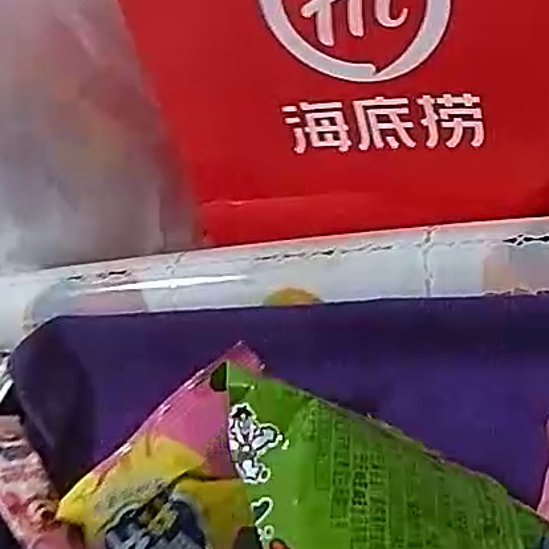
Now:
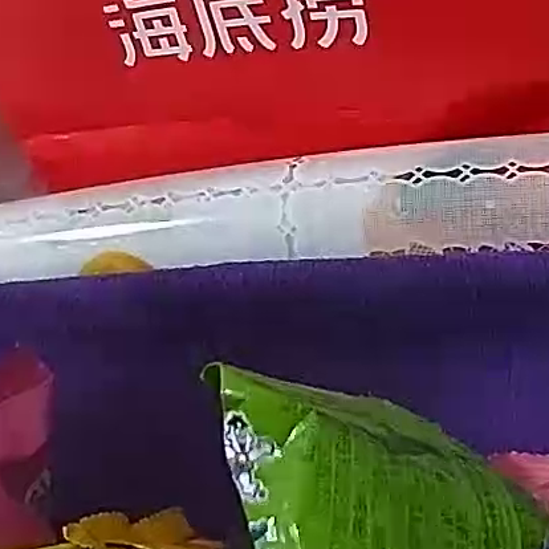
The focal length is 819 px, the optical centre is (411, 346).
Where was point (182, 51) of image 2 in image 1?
[342, 144]
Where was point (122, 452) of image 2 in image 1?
hidden
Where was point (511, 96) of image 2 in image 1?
out of view
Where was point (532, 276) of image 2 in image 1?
out of view
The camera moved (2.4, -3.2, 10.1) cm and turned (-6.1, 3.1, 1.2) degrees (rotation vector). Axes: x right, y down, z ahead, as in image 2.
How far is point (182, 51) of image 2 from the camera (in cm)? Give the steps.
Same point in image 1: (342, 144)
Lens distortion: too large to triangulate
Depth by eye ≈ 26.3 cm
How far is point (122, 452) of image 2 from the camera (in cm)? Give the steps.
Same point in image 1: hidden, so can't triangulate
Depth by eye ≈ 24.8 cm
